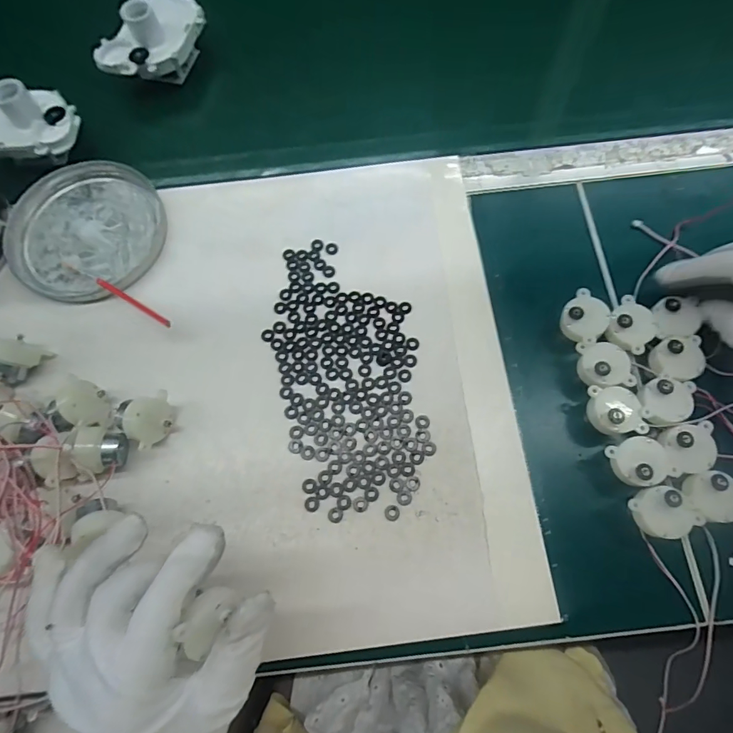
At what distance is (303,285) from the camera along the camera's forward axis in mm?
357

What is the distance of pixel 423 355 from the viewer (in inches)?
13.03

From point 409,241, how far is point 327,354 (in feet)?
0.402

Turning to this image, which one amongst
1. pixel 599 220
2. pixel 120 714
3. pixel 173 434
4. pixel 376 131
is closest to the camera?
pixel 120 714

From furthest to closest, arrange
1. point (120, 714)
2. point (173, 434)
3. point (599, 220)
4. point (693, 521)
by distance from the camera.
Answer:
point (599, 220), point (173, 434), point (693, 521), point (120, 714)

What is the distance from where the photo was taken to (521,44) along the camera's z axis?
85.3cm

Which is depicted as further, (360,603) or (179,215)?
(179,215)

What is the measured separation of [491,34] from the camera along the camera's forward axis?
855 mm

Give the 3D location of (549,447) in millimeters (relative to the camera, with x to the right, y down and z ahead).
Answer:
(133, 60, 302)

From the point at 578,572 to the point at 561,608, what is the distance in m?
0.026

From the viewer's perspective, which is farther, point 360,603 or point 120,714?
point 360,603

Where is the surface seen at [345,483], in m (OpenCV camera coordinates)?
(-0.015, 0.085, 0.300)

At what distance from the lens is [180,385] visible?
1.077ft

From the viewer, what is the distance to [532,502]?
28.9 centimetres

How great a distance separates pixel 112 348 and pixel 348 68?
2.582 feet

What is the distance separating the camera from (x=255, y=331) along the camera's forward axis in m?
0.342

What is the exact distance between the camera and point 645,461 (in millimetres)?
269

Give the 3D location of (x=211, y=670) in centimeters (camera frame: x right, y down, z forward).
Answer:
(-7.4, 14.6, 19.7)

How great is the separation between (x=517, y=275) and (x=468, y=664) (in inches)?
12.43

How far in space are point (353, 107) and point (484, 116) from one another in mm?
278

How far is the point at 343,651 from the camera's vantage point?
10.25 inches

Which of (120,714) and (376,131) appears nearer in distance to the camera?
(120,714)
